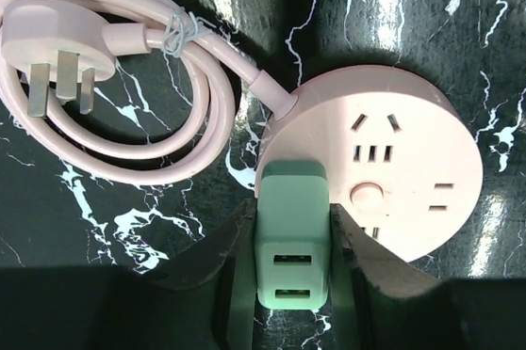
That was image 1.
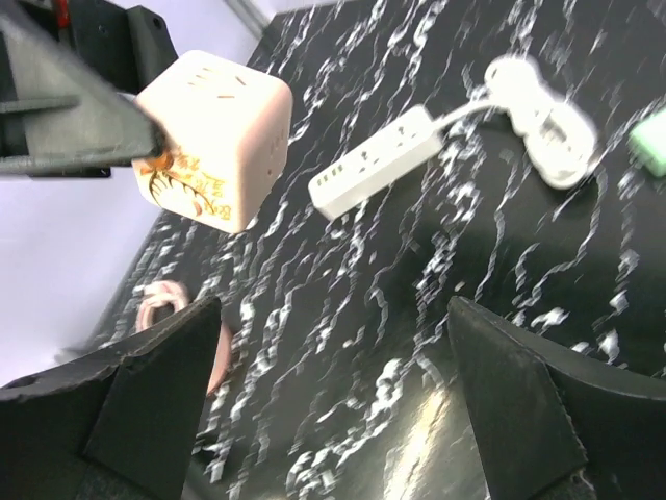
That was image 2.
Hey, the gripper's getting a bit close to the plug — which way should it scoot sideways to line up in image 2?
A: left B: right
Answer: A: left
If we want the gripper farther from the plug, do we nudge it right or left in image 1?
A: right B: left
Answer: A: right
